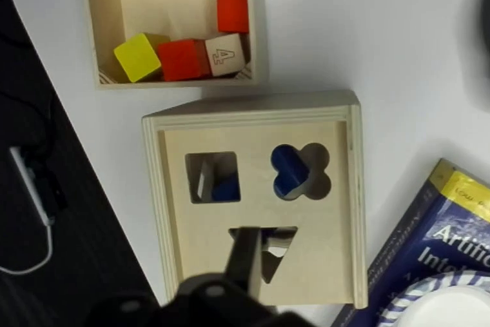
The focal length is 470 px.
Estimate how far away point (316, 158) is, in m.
0.330
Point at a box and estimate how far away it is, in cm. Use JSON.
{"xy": [222, 133], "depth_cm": 30.7}
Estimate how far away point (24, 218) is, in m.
1.354
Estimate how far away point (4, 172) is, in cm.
131.8
